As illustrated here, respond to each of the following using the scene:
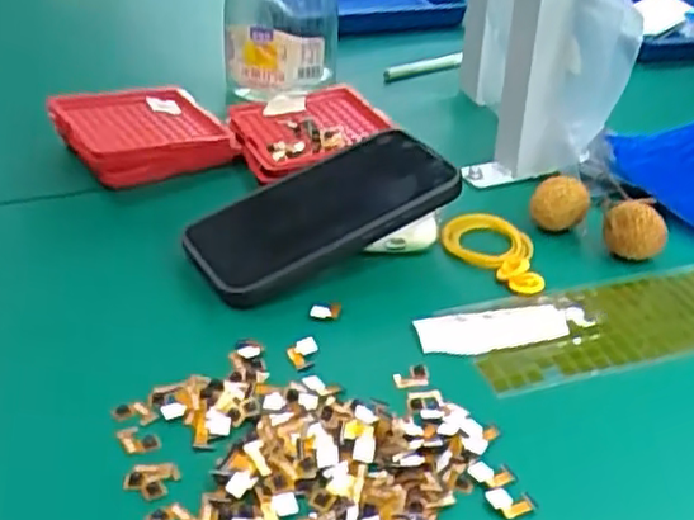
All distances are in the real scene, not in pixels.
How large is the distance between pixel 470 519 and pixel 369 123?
0.373 metres

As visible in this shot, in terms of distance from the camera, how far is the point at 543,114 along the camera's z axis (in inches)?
22.19

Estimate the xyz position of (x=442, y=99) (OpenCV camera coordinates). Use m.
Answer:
(0.084, -0.141, 0.746)

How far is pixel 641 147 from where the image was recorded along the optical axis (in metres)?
0.606

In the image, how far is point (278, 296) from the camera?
45.8 centimetres

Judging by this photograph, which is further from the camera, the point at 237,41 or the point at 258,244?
the point at 237,41

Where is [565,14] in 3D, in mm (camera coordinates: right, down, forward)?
(139, -156, 540)

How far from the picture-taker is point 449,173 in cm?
51.1

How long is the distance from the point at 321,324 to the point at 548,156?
0.237m

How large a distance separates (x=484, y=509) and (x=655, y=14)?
88.3cm

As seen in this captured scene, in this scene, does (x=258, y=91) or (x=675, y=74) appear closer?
(x=258, y=91)

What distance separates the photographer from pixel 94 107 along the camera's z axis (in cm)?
61.9

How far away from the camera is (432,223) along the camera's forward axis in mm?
508

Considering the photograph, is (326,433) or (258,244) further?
(258,244)

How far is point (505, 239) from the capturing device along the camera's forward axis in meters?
0.550

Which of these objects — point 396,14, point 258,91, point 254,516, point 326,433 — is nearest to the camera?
point 254,516

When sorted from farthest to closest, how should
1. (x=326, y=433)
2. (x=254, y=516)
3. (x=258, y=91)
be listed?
(x=258, y=91) → (x=326, y=433) → (x=254, y=516)

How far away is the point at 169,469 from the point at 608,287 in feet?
0.904

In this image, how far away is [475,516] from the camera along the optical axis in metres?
0.346

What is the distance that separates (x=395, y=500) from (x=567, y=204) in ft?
0.877

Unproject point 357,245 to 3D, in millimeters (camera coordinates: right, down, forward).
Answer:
(6, -8, 479)

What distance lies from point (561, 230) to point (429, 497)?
25.6 centimetres

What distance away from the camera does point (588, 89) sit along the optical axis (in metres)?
0.597
